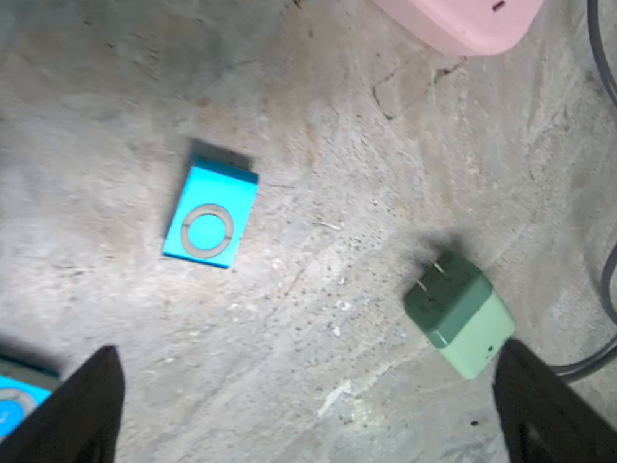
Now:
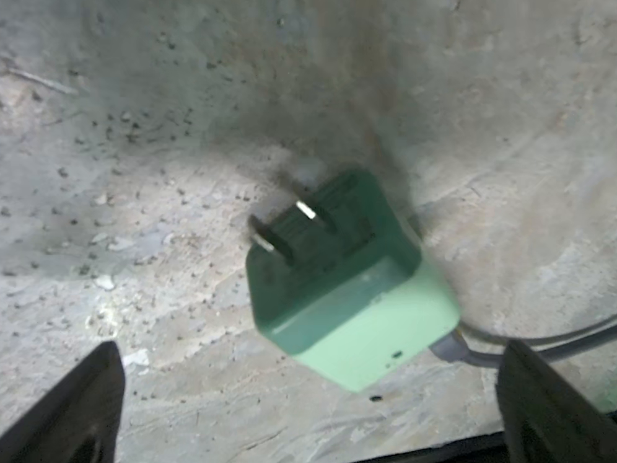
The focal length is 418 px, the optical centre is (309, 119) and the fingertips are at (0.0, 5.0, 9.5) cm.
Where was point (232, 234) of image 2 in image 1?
[394, 296]
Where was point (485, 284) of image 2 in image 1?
[523, 322]
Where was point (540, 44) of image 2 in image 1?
[517, 181]
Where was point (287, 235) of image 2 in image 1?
[427, 286]
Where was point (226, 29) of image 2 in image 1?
[394, 194]
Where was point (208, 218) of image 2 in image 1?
[384, 288]
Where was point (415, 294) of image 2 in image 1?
[495, 304]
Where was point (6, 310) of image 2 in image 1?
[292, 353]
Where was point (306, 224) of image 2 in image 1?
[436, 278]
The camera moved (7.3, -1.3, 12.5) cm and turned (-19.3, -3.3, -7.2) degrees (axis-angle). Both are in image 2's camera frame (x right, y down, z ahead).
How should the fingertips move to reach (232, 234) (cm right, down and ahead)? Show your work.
In image 1: (394, 296)
Lens distortion: small
With the camera's turn undone = (394, 296) rotated by (19.3, 3.3, 7.2) degrees = (399, 157)
Shift in x = 399 − 232 = 167 px
Pixels from centre = 399 − 309 = 90 px
Depth = (focal length × move right − pixels from centre × move ahead) ÷ shift = (418 × 7.3 − 90 × 12.5) ÷ 167 = (3051.4 − 1125) ÷ 167 = 1926.4 ÷ 167 = 11.5 cm
Right of the camera ≈ -2.1 cm
Down from the camera ≈ 3.0 cm
Offset = (right, down, depth) − fingertips = (-2.1, 3.0, 11.5) − (0.0, 5.0, 9.5) = (-2.1, -2.0, 2.0) cm
Would closing now pinch that exact spot? no
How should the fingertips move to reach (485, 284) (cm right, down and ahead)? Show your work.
In image 1: (523, 322)
Lens distortion: small, but non-square pixels can throw off triangulation
Depth ≈ 15.2 cm
Right of the camera ≈ 6.4 cm
Down from the camera ≈ 5.6 cm
Offset = (right, down, depth) − fingertips = (6.4, 5.6, 15.2) − (0.0, 5.0, 9.5) = (6.4, 0.6, 5.7) cm
Would closing now pinch that exact spot? no
